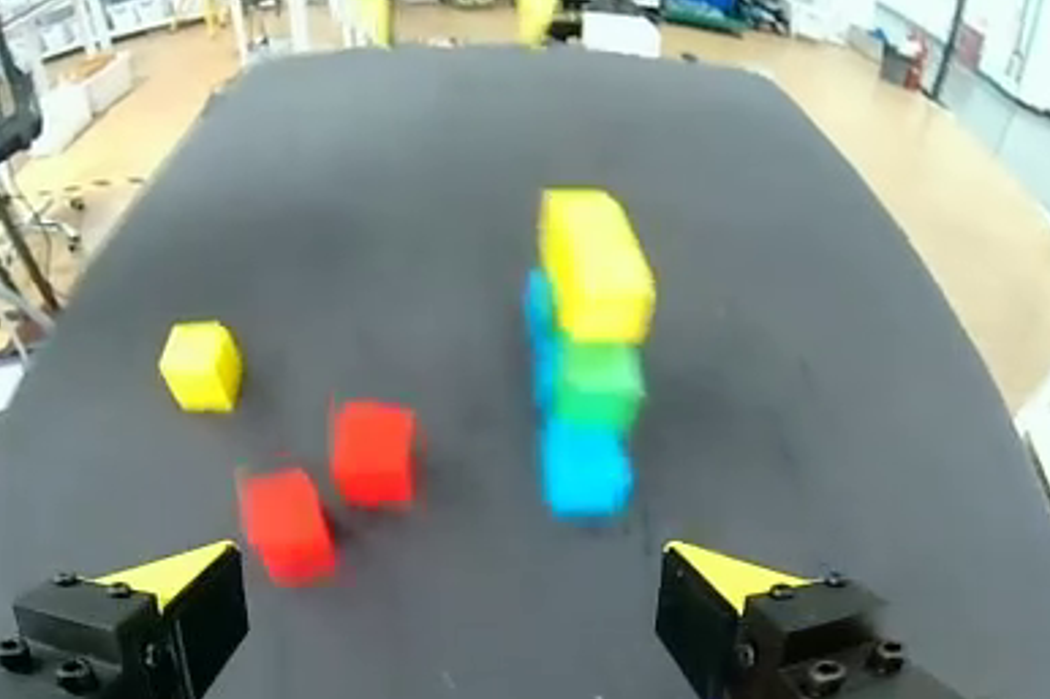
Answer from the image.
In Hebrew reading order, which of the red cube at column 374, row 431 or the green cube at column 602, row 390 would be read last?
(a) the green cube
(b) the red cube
(b) the red cube
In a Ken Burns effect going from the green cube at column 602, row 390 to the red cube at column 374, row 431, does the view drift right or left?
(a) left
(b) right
(a) left
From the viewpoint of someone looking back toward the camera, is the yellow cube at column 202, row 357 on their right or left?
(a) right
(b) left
(a) right
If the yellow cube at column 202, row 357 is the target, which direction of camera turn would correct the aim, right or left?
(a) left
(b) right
(a) left
